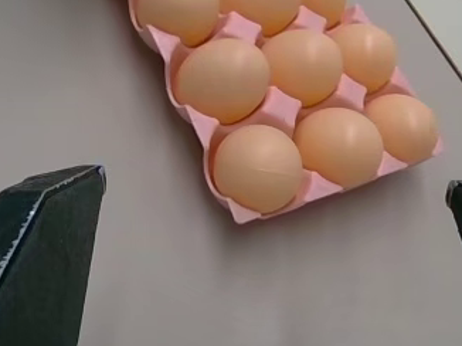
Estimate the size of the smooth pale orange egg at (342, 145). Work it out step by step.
Physical size ≈ 4.1 cm
Opposite edges: (299, 124), (379, 164)
Size in the image = √((379 - 299)² + (164 - 124)²) = 89 px
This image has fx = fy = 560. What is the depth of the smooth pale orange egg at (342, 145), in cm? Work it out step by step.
Depth = focal length × physical size / size in the image = 560 × 4.1 / 89 = 25.8 cm
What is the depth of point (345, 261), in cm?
26.3
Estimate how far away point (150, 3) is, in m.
0.260
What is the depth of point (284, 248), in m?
0.256
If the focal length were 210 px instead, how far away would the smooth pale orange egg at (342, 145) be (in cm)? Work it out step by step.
Depth = focal length × physical size / size in the image = 210 × 4.1 / 89 = 9.7 cm
